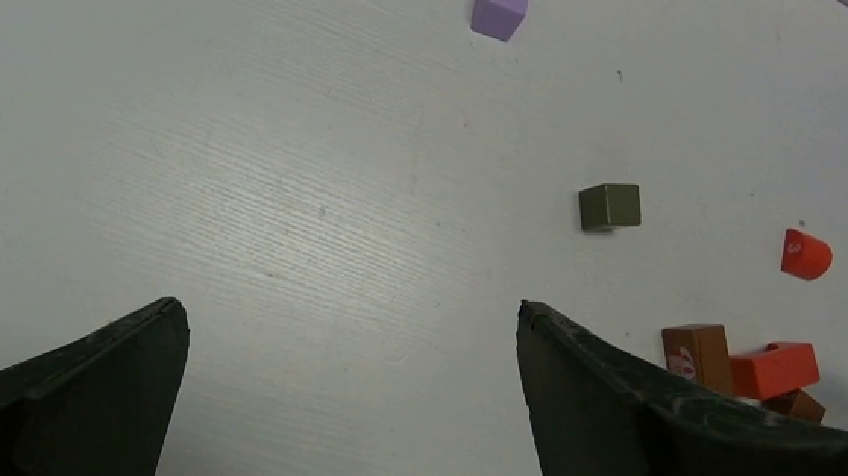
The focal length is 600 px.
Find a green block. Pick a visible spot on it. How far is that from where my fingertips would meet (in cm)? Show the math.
Where the fingertips would meet: pixel (349, 313), depth ≈ 14.9 cm
Green block: pixel (610, 203), depth ≈ 40.6 cm
Forward = object depth - fingertip depth = 40.6 - 14.9 = 25.7 cm
Right of the fingertips ≈ 16.9 cm
Down from the fingertips ≈ -4.6 cm
Straight-line distance = √(forward² + right² + down²) = √(25.7² + 16.9² + (-4.6)²) = 31.1 cm
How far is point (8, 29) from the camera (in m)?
0.340
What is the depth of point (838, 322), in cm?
49.2
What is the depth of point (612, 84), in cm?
45.3
